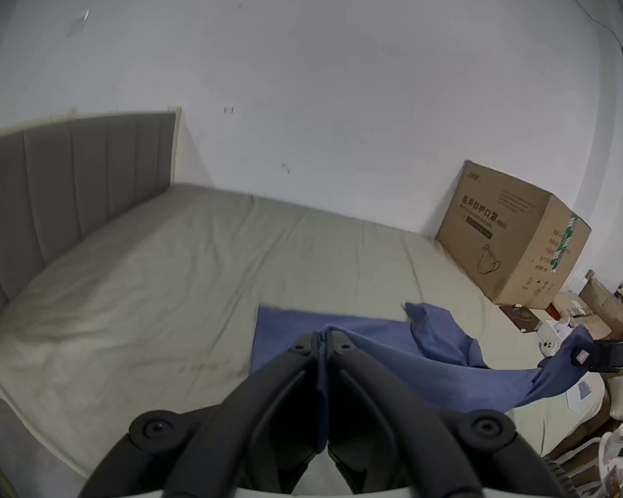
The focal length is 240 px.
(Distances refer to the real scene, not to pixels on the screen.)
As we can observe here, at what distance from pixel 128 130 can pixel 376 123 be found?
3.474 feet

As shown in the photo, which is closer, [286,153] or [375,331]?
[375,331]

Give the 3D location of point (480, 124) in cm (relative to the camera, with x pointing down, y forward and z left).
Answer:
(-68.2, 95.6, -93.6)

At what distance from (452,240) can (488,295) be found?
0.411 m

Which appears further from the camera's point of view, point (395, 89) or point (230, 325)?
point (395, 89)

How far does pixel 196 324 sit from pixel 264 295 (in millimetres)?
175

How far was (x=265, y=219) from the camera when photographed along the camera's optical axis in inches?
36.40

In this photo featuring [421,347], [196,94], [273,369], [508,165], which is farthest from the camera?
[508,165]

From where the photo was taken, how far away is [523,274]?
693mm

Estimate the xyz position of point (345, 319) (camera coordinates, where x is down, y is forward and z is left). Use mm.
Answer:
(167, 532, -78)

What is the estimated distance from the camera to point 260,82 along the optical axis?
0.895m

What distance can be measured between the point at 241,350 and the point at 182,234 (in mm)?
462

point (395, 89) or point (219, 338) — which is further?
point (395, 89)

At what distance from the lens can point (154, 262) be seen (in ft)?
1.736

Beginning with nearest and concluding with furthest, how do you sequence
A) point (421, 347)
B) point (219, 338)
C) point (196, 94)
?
point (219, 338) < point (421, 347) < point (196, 94)

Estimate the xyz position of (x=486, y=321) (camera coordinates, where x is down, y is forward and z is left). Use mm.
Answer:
(255, 630, -588)

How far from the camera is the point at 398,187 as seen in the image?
1154mm

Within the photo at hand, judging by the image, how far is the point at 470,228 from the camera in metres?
0.997

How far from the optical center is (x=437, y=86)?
87.9 centimetres

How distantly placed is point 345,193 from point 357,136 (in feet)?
0.970

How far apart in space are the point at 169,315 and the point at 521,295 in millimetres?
1244

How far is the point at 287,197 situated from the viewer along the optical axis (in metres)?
1.175

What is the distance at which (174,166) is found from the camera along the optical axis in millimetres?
1065
